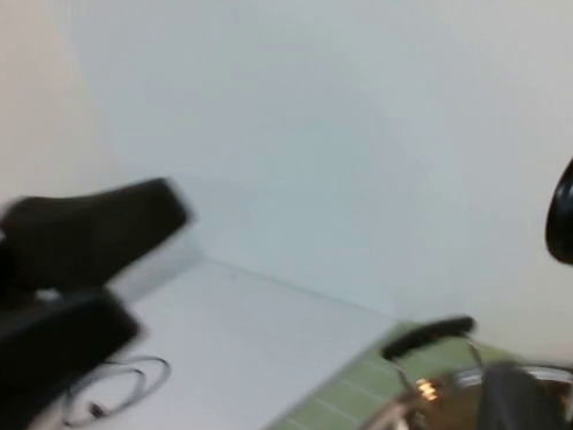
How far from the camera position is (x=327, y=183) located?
0.852 metres

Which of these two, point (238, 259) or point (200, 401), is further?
point (238, 259)

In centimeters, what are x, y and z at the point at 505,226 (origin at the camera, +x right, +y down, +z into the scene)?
(20.7, 1.1, 67.5)

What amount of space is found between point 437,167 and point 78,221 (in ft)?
1.659

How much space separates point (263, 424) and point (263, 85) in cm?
39.2

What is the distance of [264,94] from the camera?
850 mm

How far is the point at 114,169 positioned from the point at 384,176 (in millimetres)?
630

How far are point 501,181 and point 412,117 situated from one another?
0.349 ft

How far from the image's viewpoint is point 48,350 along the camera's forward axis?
196mm

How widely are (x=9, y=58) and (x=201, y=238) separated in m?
0.414

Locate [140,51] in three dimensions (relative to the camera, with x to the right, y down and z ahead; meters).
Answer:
(-0.210, -0.234, 1.014)

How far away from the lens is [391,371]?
0.791 meters

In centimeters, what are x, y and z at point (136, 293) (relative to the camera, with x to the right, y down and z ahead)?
(-26.8, 14.1, 125.6)

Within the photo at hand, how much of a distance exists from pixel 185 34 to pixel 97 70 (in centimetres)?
28.9

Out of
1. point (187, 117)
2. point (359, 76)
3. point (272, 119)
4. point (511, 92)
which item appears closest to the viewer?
point (511, 92)

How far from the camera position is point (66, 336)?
0.196 metres

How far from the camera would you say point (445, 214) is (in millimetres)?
727

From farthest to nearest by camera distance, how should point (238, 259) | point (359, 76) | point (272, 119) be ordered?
1. point (238, 259)
2. point (272, 119)
3. point (359, 76)

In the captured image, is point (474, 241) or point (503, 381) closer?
point (503, 381)

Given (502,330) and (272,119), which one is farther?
(272,119)

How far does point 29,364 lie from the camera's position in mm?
196

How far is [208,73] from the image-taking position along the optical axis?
915mm

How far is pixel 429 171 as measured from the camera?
709mm
